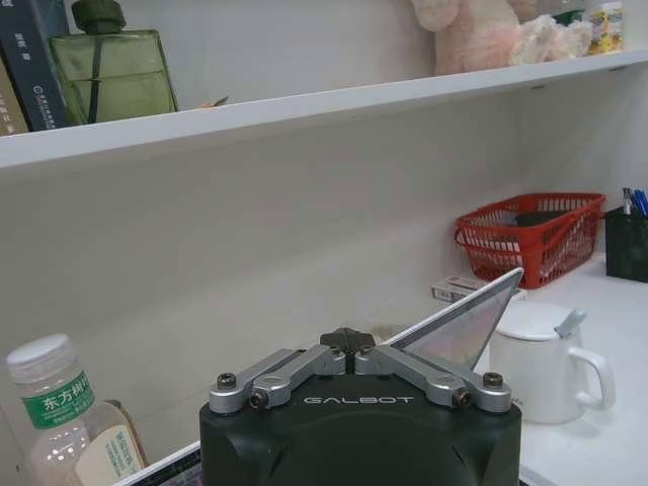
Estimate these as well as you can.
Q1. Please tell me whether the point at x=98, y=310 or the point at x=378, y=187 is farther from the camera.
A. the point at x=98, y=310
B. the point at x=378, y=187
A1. B.

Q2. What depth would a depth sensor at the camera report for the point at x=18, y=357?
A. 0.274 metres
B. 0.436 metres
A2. A.

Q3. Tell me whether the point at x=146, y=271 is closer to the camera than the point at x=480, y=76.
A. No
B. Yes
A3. A.

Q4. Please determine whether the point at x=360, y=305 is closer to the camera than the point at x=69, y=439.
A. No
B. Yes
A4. A.

